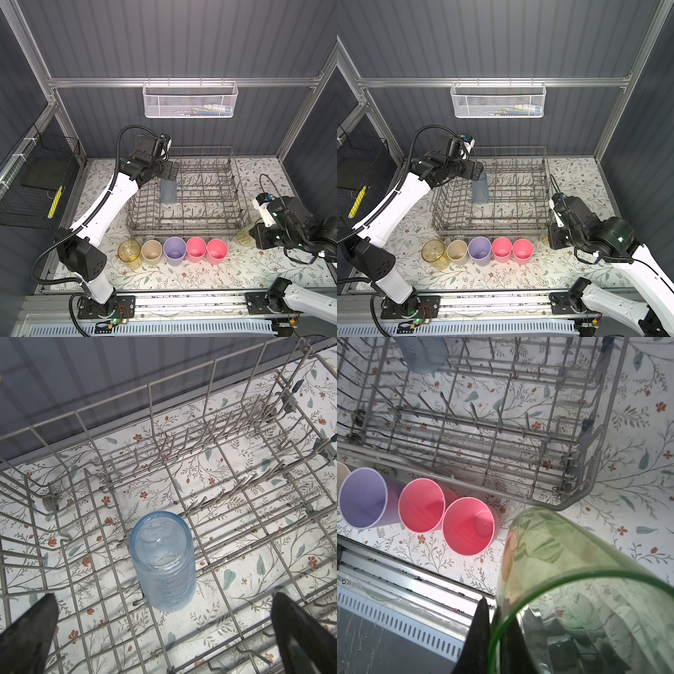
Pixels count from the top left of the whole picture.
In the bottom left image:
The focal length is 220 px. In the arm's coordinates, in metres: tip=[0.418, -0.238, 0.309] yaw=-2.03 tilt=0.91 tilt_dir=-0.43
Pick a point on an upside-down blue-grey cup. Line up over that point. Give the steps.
Upside-down blue-grey cup: at (164, 566)
Where the gripper would land: (167, 597)
Offset right in the image ≈ -0.002 m
Offset up in the image ≈ 0.027 m
Image right, in the arm's axes = (cos(yaw), sin(yaw)) = (cos(-2.03), sin(-2.03)) = (-0.443, -0.896)
Image up, in the arm's axes = (-sin(yaw), cos(yaw)) = (0.896, -0.443)
Move = offset right × image right + offset up × image up = -0.002 × (-0.443, -0.896) + 0.027 × (0.896, -0.443) = (0.025, -0.010) m
Goal = tip + move = (0.418, -0.238) + (0.025, -0.010) = (0.443, -0.248) m
Distance to move = √(0.025² + (-0.010)²) = 0.027 m
Lined up to begin with (within 0.02 m)? 0.027 ≥ 0.02, so no
